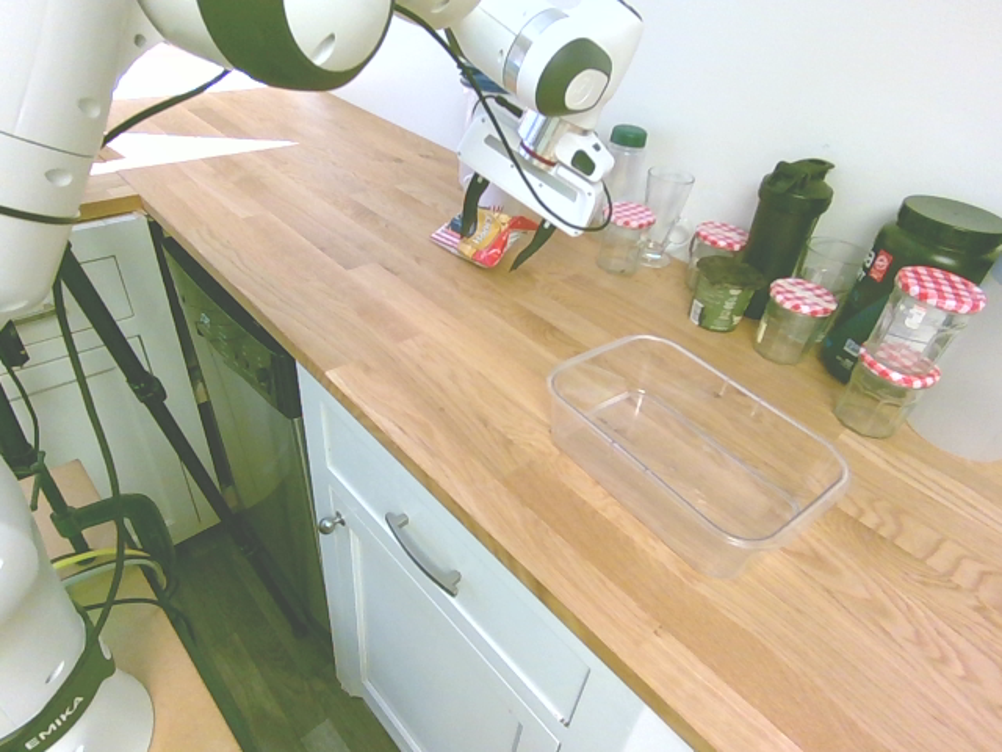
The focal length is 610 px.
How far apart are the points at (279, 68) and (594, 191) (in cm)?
51.6
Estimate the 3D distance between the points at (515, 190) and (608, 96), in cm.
16.0
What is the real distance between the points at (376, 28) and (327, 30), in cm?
3.2
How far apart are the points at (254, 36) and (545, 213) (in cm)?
54.8
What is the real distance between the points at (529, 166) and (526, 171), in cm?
0.7
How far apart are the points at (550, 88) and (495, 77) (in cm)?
7.6
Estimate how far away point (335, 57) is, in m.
0.30
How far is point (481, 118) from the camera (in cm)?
77.0
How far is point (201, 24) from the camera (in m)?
0.29
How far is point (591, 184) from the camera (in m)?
0.75
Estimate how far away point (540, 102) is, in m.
0.63
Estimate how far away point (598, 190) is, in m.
0.76
